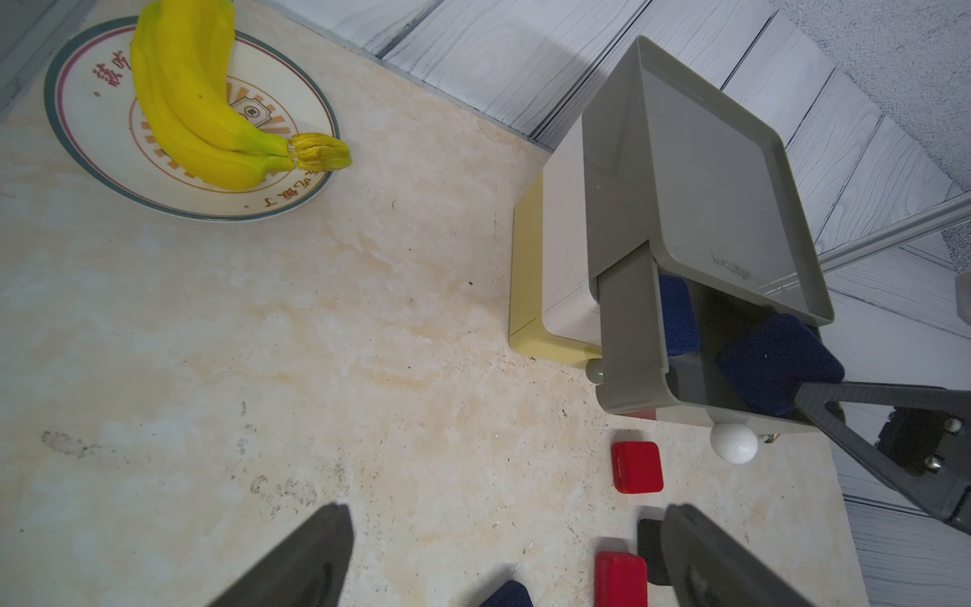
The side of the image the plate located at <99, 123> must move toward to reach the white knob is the right.
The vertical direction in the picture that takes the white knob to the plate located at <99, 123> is up.
